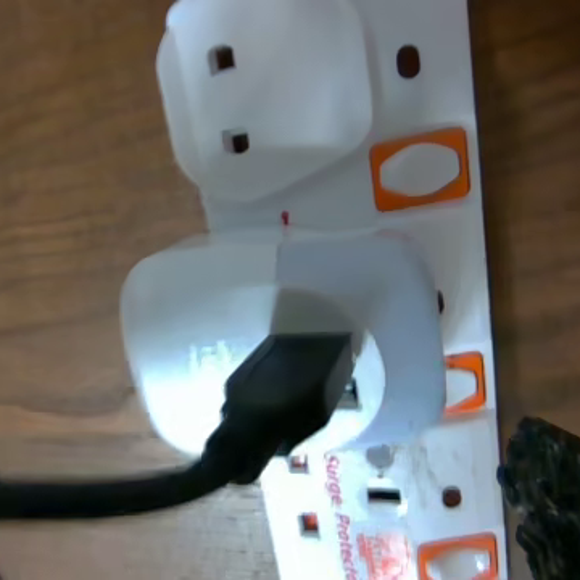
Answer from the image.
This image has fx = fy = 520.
Find the left/right offset of the white adapter plug at pixel <194, 353> relative to the tips of the gripper. In centimetres, please.
=> Left by 0.6 cm
Find the left/right offset of the orange switch at pixel <463, 382> relative to the tips of the gripper.
A. right by 6.0 cm B. left by 6.0 cm
=> A.
To point directly at the white adapter plug at pixel <194, 353>, which way does the arm need to shift in the wrist camera view, upward or downward?
A. up B. down
=> A.
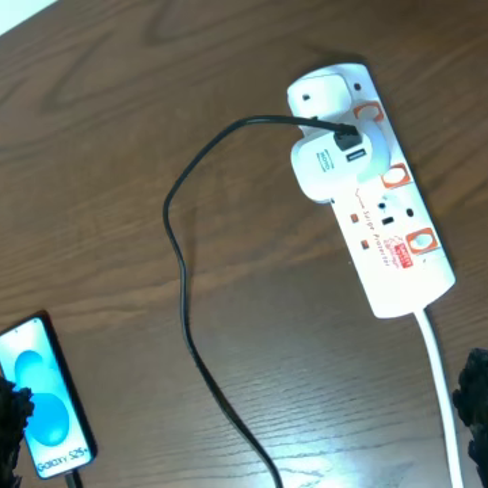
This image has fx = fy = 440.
Find the left/right offset of the socket at pixel <382, 217> relative to the tips of the gripper.
A. right by 12.3 cm B. left by 12.3 cm
=> A.
Find the left/right offset of the phone at pixel <44, 396> relative to the tips of the gripper.
A. right by 18.7 cm B. left by 18.7 cm
=> B.
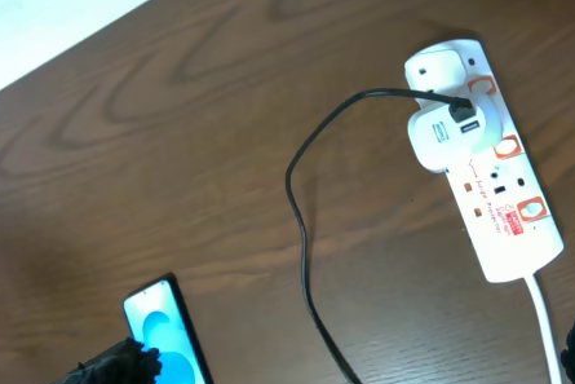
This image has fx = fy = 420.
Find the left/right offset of the red switch at pixel <507, 148> relative to the tips of the gripper.
A. left by 13.4 cm B. right by 13.4 cm
=> B.
